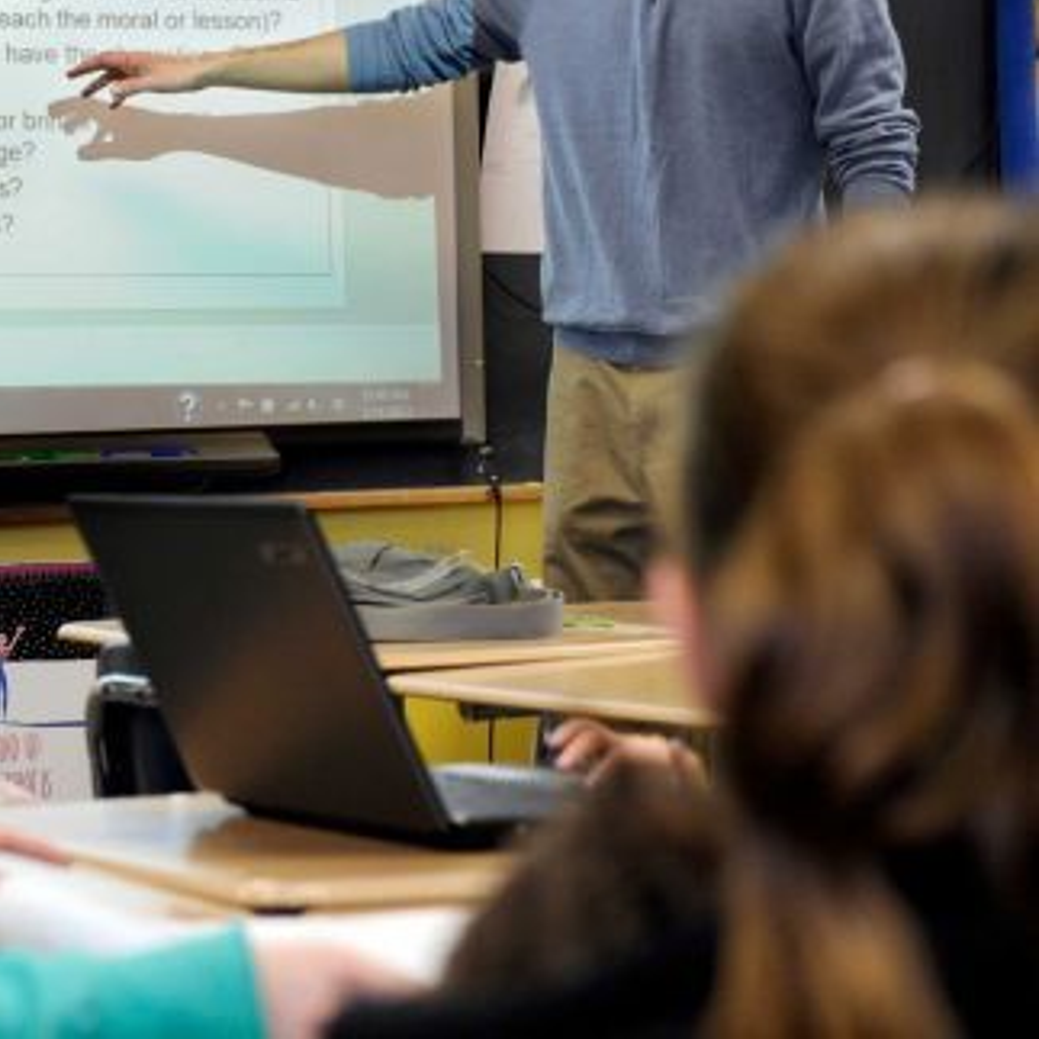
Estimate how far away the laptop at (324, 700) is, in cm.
179.9
